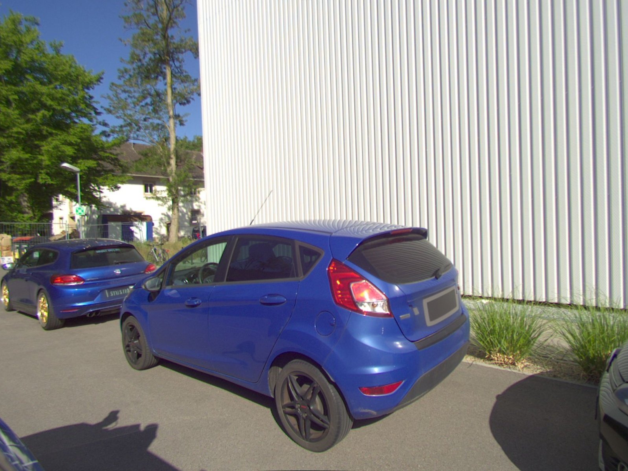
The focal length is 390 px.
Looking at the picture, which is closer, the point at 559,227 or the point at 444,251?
the point at 444,251

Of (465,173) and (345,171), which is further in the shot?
(345,171)

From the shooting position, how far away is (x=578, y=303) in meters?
5.48

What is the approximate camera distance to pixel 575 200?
5392mm

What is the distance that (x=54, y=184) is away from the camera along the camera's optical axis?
25.5 metres

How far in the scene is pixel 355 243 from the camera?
2.51 meters

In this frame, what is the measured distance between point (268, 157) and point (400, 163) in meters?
3.62

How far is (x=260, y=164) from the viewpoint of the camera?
9.71 m

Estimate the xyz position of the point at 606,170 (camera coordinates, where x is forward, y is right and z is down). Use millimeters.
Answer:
(5152, 3805, -821)

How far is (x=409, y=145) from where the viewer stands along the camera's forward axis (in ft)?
23.0

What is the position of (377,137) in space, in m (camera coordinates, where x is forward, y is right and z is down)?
(7.44, 1.20, -1.80)

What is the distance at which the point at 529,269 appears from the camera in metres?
5.78

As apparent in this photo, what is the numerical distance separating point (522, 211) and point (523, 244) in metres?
0.47

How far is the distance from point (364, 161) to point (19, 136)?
22.1 metres

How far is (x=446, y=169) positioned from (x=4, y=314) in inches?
318

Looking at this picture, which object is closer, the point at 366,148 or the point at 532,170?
the point at 532,170

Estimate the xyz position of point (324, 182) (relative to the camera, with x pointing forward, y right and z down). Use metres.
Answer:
(8.34, 0.23, -1.09)

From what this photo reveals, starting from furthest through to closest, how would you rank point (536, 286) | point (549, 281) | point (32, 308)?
point (32, 308)
point (549, 281)
point (536, 286)

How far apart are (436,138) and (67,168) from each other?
2415 centimetres

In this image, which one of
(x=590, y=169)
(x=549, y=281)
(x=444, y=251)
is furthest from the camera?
(x=549, y=281)

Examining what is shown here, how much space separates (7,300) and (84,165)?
1612 cm

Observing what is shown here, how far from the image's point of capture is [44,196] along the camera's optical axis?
78.7 ft

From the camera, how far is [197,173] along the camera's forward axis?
48.2m
